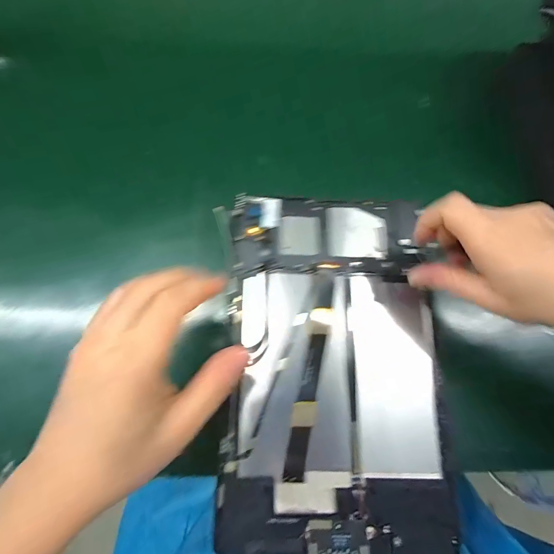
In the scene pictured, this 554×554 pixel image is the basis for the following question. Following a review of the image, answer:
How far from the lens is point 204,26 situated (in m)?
0.43

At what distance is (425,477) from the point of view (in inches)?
8.27

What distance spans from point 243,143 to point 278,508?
46.1 centimetres

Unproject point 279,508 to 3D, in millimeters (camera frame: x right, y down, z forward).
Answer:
(2, 144, 202)

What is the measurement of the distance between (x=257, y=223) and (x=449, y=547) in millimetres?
243

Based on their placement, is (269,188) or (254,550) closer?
(254,550)

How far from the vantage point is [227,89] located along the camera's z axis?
0.46 m

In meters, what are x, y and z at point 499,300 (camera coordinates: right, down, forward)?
(0.121, 0.012, 0.180)

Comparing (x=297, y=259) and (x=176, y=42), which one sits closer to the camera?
(x=297, y=259)

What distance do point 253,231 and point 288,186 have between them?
31.2cm

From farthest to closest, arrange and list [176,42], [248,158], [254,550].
[248,158], [176,42], [254,550]

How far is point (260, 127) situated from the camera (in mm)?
495

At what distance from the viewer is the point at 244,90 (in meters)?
0.47

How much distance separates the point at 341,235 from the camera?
0.25 m

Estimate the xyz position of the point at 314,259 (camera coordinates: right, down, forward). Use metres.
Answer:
(0.028, -0.013, 0.245)

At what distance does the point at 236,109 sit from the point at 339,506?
0.48 meters

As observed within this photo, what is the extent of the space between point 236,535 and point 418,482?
118 mm

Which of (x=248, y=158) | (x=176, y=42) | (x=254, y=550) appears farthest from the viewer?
(x=248, y=158)

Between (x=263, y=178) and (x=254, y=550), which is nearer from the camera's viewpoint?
(x=254, y=550)

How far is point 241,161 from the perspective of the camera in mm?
508

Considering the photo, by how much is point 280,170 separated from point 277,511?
455mm

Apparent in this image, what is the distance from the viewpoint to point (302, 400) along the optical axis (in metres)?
0.22

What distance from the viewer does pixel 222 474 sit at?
20.5 cm
